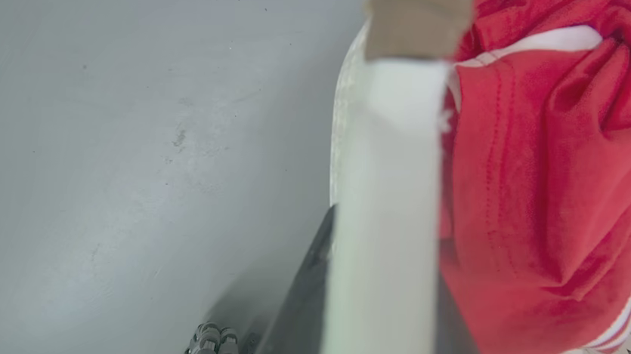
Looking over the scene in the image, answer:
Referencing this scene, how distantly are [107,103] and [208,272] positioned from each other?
214mm

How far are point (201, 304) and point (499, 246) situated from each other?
421 mm

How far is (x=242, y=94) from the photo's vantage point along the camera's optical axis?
0.426 m

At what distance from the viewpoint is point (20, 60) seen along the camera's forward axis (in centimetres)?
41.3

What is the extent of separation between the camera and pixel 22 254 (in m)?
0.445

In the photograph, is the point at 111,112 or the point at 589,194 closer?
the point at 589,194

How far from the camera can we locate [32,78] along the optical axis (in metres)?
0.416

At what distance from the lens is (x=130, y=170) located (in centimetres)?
43.3

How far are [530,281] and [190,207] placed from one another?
15.35 inches

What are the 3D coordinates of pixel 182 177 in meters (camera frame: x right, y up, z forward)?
(-0.145, -0.001, 0.439)

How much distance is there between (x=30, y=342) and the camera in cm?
46.7

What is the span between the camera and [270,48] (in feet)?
1.372

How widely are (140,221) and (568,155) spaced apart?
0.437 meters

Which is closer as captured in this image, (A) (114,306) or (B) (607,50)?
(B) (607,50)

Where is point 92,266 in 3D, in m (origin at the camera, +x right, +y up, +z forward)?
(-0.249, -0.101, 0.452)

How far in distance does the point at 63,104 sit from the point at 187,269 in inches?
8.52

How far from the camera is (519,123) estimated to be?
12.6 cm

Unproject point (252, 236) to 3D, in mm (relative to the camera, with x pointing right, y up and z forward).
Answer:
(-75, -73, 465)

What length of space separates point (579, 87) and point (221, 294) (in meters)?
0.445

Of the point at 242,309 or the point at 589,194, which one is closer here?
the point at 589,194

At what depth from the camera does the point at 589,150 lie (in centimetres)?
11.1
